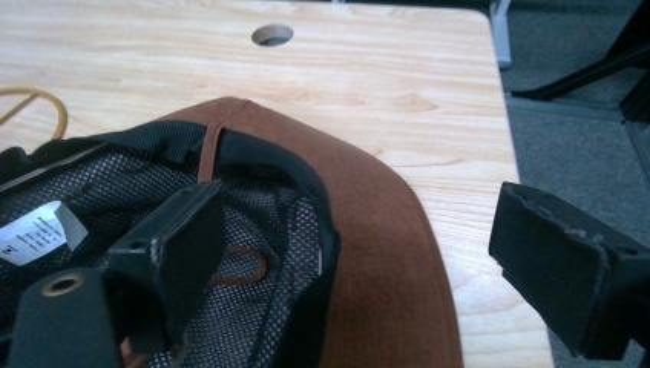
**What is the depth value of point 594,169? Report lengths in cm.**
99.6 cm

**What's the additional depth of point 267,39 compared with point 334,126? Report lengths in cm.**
9.4 cm

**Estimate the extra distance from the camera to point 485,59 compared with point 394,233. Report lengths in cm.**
13.3 cm

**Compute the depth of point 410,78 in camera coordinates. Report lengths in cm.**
33.5 cm

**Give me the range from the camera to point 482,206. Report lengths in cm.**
24.4 cm

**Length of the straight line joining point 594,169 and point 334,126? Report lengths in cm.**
106.3 cm

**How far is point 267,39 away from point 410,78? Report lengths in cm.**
17.7 cm

